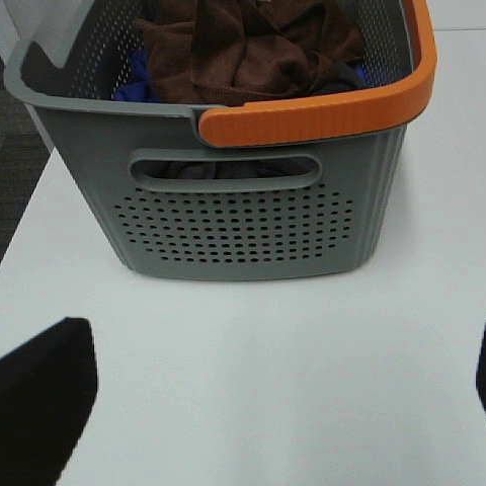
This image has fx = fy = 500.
jaw alignment to the dark brown towel seen at (260, 45) - 0.02 meters to the left, then 0.06 meters up
the dark brown towel seen at (260, 45) range from camera - 0.46 meters
